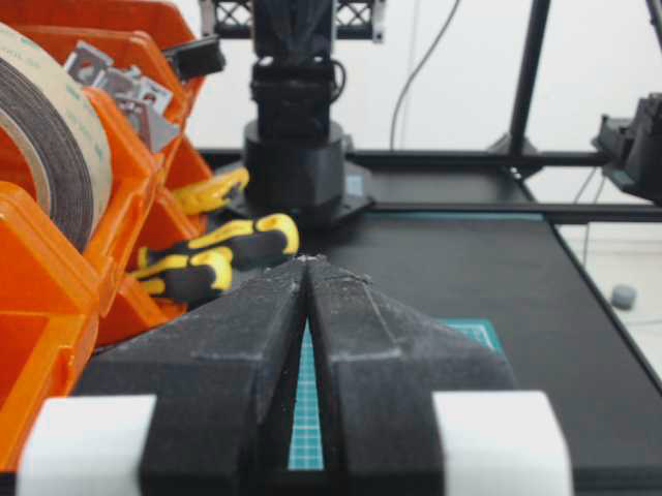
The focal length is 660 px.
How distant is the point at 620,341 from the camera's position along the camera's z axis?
555 millimetres

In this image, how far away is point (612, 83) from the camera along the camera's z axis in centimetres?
136.2

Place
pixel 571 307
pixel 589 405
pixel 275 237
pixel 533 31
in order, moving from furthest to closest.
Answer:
1. pixel 533 31
2. pixel 571 307
3. pixel 589 405
4. pixel 275 237

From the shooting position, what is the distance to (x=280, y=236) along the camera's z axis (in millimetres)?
400

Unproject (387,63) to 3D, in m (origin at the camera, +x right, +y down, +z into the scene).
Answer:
(0.140, -0.369, 1.343)

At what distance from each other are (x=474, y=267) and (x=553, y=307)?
0.09 meters

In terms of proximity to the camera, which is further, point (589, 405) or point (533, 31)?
point (533, 31)

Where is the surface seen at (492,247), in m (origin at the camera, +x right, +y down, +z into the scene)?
(0.182, 0.004, 0.687)

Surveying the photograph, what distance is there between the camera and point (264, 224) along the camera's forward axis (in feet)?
1.32

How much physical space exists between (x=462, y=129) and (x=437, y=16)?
9.96 inches

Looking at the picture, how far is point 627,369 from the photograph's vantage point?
52.3 centimetres

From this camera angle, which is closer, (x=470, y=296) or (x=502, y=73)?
(x=470, y=296)

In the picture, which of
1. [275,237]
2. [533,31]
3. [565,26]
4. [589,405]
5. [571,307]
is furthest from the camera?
[565,26]

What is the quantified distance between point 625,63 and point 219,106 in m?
0.84

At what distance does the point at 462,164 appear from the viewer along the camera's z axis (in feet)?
2.83

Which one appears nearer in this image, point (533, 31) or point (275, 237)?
point (275, 237)

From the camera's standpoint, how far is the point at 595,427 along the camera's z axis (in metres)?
0.47

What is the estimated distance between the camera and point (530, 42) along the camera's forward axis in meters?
0.78

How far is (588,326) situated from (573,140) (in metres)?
0.96

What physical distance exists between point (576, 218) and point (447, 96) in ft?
2.27

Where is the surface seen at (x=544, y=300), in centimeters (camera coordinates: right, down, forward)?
(20.8, 5.2, 60.5)

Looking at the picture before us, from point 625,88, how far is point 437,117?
392 millimetres

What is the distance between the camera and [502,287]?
622 millimetres
